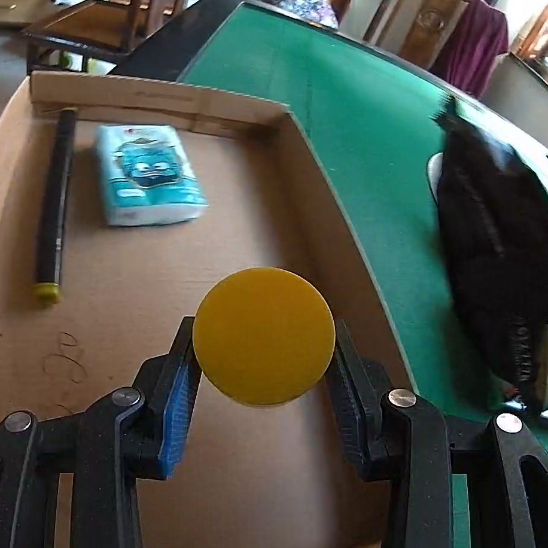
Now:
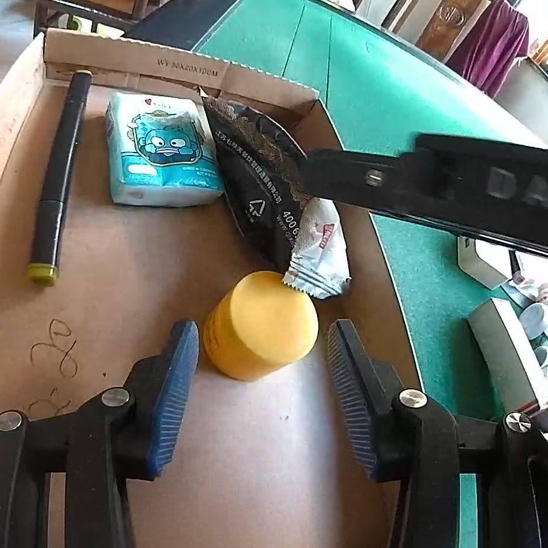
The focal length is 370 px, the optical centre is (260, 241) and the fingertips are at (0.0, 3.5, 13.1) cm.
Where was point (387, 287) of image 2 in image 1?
[368, 286]
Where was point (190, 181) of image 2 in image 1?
[177, 199]
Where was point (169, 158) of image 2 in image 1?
[155, 180]
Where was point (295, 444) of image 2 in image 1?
[291, 436]
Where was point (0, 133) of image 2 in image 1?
out of view
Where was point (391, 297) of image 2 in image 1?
[373, 294]
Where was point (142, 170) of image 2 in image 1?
[131, 194]
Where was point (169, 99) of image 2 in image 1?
[150, 127]
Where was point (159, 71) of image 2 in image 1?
[138, 102]
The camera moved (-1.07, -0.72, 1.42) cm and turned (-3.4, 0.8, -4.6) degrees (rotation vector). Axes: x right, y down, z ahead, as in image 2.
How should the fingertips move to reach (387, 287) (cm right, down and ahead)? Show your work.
Same point in image 1: (368, 286)
Lens distortion: too large to triangulate
Estimated depth ≈ 18.1 cm
Right of the camera ≈ 6.5 cm
Down from the camera ≈ 2.4 cm
Offset = (right, down, depth) − fingertips = (6.5, 2.4, 18.1) − (0.0, 3.5, 13.1) = (6.5, -1.1, 5.0) cm
If I closed now, would that point be between the fingertips? no
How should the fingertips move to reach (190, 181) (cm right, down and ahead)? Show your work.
Same point in image 1: (177, 199)
Lens distortion: small
With the camera's turn undone = (177, 199) rotated by (3.4, -0.8, 4.6) degrees = (175, 170)
Parallax in x = 175 − 190 = -15 px
Pixels from centre = 175 − 260 = -85 px
Depth = (focal length × move right − pixels from centre × move ahead) / parallax = (370 × (-1.07) − (-85) × 1.42) / (-15) = (-395.9 − (-120.7)) / (-15) = -275.2 / (-15) = 18.3 cm
Right of the camera = (x − centre x) × depth / focal length = (190 − 260) × 18.3 / 370 = -3.5 cm
Down from the camera = (y − centre y) × depth / focal length = (181 − 241) × 18.3 / 370 = -3.0 cm
Offset = (right, down, depth) − fingertips = (-3.5, -3.0, 18.3) − (0.0, 3.5, 13.1) = (-3.5, -6.5, 5.2) cm
If I closed now, would that point be between the fingertips? no
